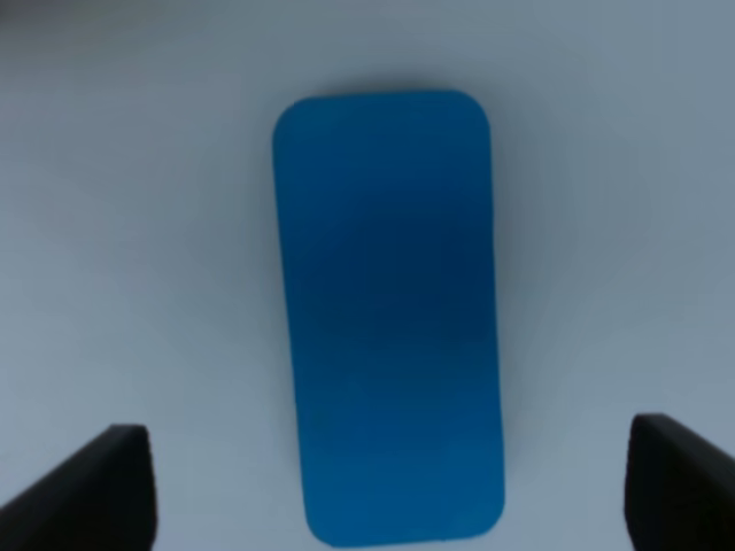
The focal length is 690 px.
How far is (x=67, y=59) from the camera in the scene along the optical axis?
0.576ft

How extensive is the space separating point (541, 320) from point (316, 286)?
75mm

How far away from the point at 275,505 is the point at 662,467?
0.132m

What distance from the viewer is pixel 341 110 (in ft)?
0.551

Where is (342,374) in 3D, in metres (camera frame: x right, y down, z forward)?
(-0.007, 0.025, 0.180)

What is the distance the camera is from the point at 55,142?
0.181m

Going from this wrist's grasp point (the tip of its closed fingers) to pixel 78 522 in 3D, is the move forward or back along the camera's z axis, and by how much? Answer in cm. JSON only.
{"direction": "back", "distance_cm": 2.2}

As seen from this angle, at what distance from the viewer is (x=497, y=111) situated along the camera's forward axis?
19.5 centimetres

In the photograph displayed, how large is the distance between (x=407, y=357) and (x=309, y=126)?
6.4 cm

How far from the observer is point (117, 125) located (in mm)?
181

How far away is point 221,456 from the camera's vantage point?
8.11 inches

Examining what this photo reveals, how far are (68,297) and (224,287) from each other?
42 millimetres

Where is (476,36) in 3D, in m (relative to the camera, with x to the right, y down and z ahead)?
(0.029, -0.066, 0.189)

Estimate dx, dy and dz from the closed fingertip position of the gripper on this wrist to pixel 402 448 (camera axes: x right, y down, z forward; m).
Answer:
(0.005, 0.014, 0.066)

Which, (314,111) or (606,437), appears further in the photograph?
(606,437)

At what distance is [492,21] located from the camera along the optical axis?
0.189 meters

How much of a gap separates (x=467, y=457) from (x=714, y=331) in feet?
0.287

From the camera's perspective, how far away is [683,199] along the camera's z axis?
0.663 feet

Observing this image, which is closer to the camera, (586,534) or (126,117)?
(126,117)

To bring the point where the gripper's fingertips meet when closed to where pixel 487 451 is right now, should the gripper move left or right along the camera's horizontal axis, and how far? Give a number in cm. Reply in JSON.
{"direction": "right", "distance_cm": 2.8}

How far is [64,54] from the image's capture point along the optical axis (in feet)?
0.575

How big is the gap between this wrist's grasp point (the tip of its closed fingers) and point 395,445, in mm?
67

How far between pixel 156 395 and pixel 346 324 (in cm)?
6.3

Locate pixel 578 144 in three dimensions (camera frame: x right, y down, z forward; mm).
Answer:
(60, -39, 200)
